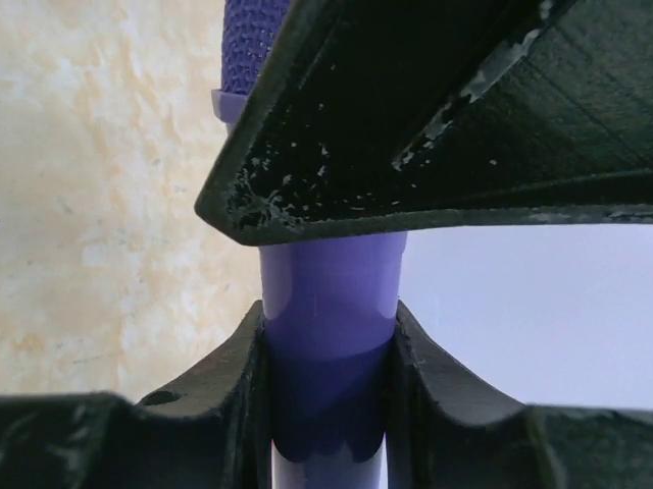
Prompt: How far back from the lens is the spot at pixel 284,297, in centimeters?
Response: Approximately 9.5 centimeters.

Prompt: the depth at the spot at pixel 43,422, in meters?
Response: I'd estimate 0.033 meters.

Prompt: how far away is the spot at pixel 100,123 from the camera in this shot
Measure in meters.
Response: About 0.256 meters from the camera.

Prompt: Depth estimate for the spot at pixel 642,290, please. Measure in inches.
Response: Estimated at 21.6 inches.

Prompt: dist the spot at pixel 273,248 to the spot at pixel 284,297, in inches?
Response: Roughly 0.5 inches in a straight line.

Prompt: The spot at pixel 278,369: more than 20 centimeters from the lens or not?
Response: No

